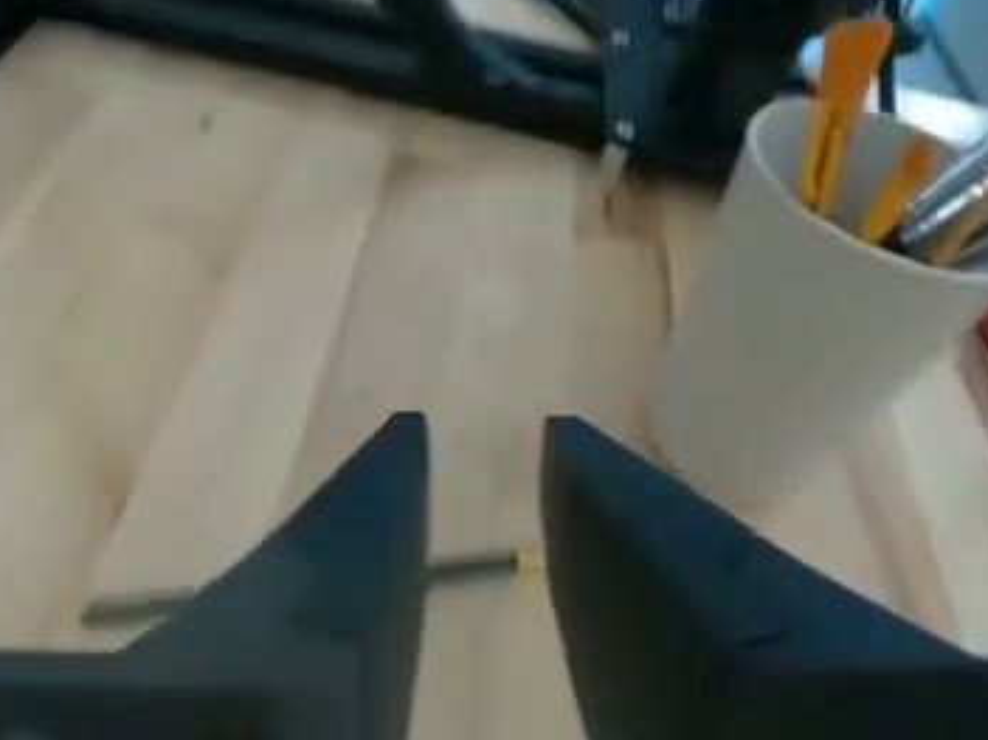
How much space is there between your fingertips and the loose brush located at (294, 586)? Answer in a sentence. The loose brush located at (294, 586) lies roughly 48 mm from the fingertips.
